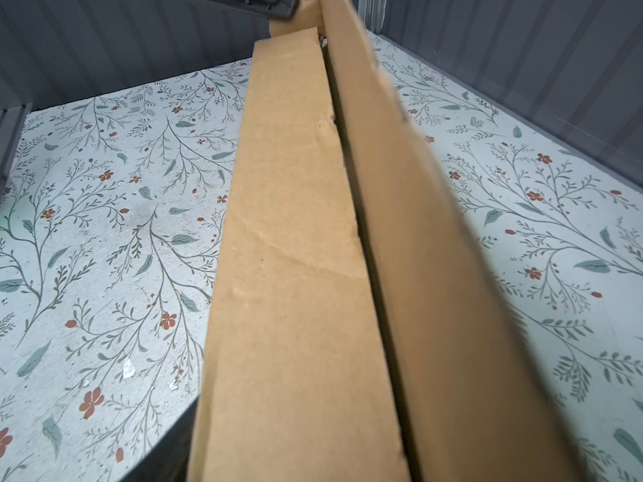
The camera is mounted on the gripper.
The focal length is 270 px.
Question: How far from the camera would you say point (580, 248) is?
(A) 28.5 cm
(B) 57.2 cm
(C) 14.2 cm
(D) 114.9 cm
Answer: A

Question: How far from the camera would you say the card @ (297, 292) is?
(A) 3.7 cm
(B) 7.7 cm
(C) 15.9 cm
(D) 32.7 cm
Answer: B

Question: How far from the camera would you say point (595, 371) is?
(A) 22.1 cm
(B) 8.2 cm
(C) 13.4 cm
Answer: A

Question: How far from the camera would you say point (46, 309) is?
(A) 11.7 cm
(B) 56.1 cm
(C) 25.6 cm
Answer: C

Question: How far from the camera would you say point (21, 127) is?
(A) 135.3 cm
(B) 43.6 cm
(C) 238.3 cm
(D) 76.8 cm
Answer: B

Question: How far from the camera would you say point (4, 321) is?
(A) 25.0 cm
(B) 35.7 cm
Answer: A

